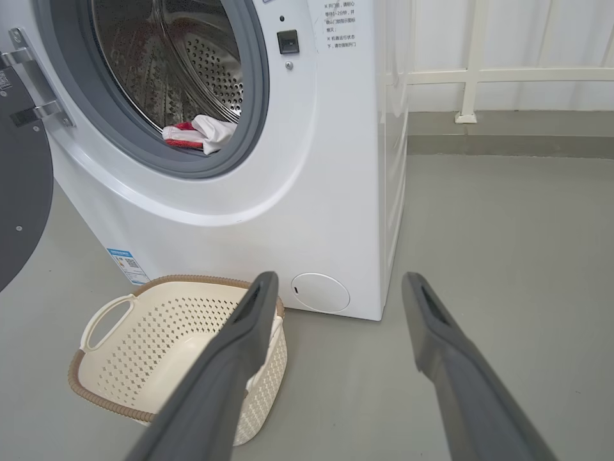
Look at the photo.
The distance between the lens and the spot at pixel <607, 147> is 93.9cm.
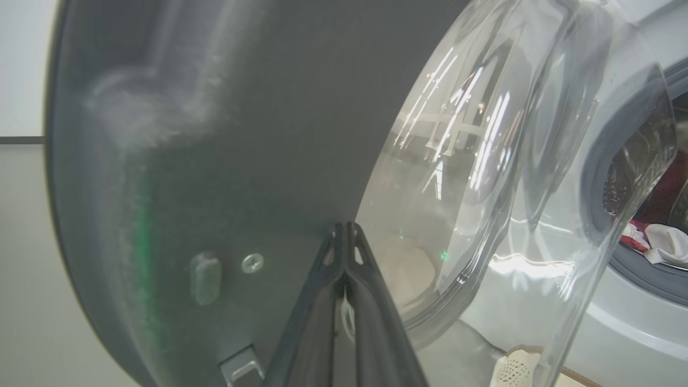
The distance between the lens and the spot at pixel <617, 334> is 39.7cm.
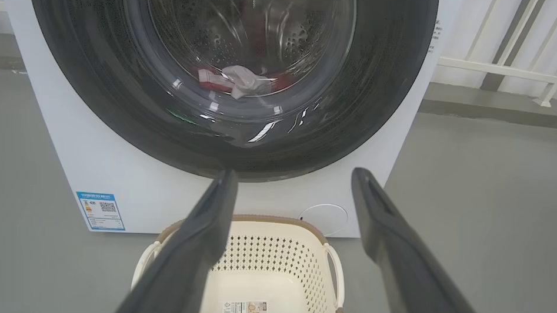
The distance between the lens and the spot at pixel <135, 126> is 43.4cm.
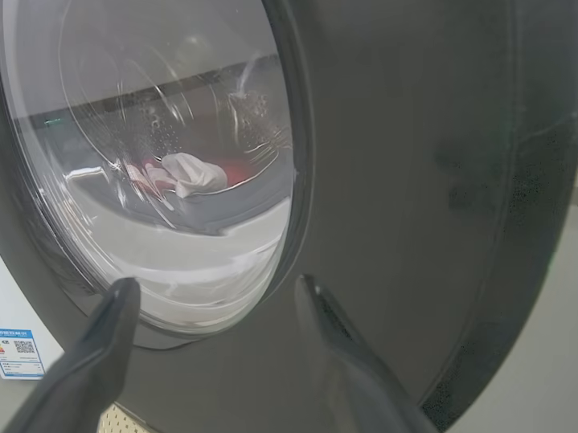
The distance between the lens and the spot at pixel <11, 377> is 54.7cm.
